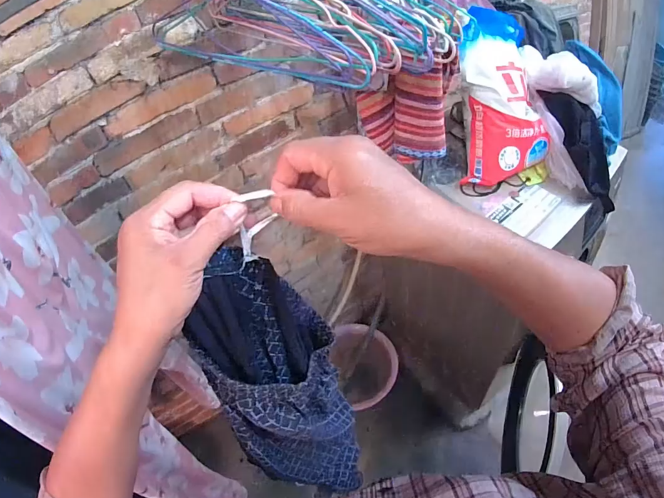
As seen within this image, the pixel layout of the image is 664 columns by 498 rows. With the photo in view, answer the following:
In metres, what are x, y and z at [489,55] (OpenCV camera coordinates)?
(0.356, -0.419, 0.722)

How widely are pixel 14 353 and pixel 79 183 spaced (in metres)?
0.447

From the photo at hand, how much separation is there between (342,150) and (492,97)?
668mm

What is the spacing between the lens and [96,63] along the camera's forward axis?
569 mm

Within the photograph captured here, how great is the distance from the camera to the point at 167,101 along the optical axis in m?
0.703

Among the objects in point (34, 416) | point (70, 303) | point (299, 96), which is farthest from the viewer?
point (299, 96)

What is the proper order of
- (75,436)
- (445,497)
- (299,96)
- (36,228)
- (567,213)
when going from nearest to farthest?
(75,436), (445,497), (36,228), (567,213), (299,96)

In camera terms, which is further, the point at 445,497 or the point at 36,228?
the point at 36,228

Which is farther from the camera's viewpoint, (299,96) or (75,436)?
(299,96)

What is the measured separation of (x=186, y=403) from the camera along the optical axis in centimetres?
125.4

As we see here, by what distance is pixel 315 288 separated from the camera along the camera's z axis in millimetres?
1368

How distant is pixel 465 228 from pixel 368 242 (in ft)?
0.205

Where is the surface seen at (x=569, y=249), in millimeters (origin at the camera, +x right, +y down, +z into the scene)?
(546, 4, 764)

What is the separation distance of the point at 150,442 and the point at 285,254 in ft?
2.281

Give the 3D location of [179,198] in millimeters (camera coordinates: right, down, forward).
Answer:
(-101, -33, 240)

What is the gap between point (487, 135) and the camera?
790mm

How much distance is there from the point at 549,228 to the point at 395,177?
2.215 feet

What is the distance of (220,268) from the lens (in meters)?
0.274

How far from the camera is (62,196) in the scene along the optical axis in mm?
647

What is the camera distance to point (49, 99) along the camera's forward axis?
0.540m

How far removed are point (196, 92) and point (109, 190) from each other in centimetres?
28.5

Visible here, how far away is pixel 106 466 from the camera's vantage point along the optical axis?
0.755 ft
